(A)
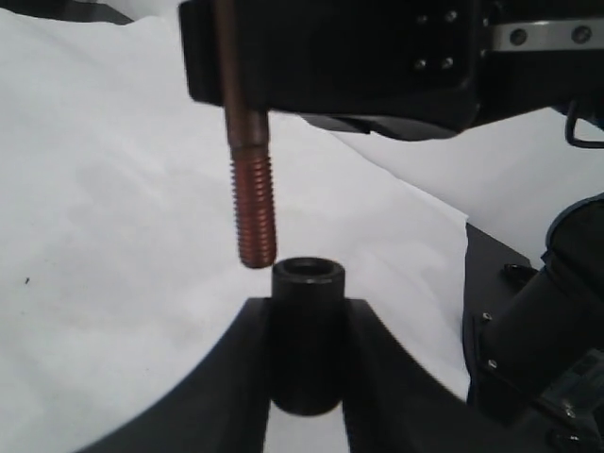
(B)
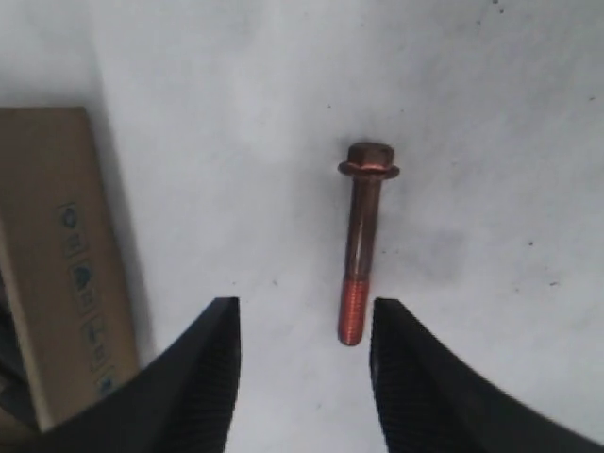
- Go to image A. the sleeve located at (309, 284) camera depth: 105mm.
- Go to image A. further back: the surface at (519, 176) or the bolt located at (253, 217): The surface at (519, 176).
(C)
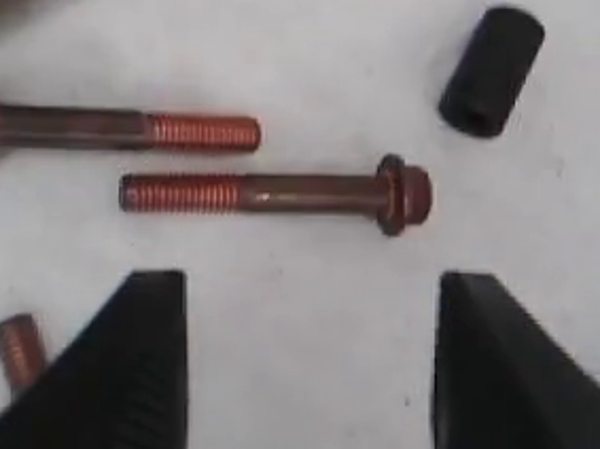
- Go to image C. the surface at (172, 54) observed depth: 252mm.
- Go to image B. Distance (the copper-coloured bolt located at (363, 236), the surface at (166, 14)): 110mm.
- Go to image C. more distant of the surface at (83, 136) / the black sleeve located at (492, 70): The black sleeve located at (492, 70).
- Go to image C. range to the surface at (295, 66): 263mm.
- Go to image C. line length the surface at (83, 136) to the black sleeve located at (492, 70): 107mm.
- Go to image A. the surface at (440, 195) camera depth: 685mm.
